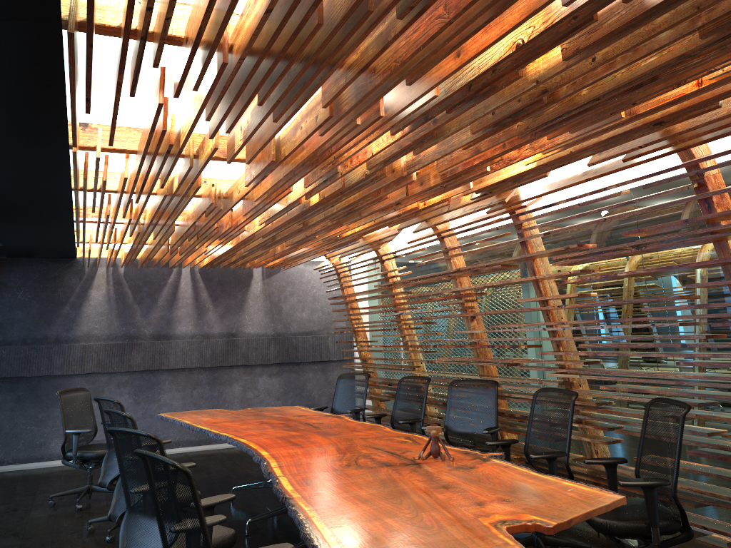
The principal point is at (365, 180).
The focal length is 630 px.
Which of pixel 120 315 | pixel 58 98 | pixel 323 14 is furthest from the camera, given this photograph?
pixel 120 315

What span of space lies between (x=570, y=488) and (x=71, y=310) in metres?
8.49

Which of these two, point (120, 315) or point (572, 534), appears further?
point (120, 315)

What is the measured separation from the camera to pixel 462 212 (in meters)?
6.28

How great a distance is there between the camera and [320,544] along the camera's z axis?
2778mm

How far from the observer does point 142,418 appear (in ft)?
32.3

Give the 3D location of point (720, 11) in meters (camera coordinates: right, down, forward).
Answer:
(1.44, -0.69, 2.54)

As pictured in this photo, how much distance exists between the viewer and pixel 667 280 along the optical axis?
573cm

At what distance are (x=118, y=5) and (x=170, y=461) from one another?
6.63 feet

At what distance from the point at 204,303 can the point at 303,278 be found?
1822 mm

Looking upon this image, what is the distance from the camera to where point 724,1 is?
8.31 ft

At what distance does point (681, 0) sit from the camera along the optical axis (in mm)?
2396

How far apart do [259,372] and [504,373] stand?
4.68 meters

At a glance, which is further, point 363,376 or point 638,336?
point 363,376

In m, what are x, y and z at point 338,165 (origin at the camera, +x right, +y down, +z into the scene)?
(-0.20, -0.10, 4.53)

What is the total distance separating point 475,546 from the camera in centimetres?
268

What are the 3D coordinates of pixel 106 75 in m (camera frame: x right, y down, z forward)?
(-1.84, -0.74, 4.43)

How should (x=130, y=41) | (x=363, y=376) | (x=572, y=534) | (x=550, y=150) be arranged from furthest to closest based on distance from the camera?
1. (x=363, y=376)
2. (x=572, y=534)
3. (x=550, y=150)
4. (x=130, y=41)

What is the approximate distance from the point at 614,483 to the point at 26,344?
8.57 metres

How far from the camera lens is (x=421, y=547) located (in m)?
2.69

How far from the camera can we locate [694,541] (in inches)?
198

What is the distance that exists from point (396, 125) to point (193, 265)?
24.1 feet

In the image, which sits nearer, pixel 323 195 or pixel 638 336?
pixel 638 336
